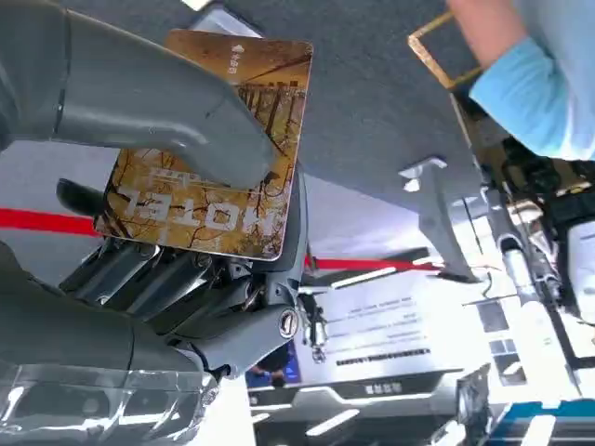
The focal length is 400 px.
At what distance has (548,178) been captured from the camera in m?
1.693

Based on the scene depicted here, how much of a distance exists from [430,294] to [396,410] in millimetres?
1971

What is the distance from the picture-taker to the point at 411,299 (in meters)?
6.962

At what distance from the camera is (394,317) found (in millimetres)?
7006

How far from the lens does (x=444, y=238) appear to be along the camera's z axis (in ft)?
10.245

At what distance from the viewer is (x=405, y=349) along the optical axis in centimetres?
681.6

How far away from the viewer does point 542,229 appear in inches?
71.04

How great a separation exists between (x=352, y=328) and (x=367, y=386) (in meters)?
0.981

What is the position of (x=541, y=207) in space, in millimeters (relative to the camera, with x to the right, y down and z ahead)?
(1000, -63, 1746)

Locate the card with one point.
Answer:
(190,212)

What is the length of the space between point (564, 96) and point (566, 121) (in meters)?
0.035

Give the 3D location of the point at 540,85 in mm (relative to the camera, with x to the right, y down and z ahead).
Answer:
(346, -197, 607)

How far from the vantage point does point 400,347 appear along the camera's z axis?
22.518ft

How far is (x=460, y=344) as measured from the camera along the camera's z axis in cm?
651.3
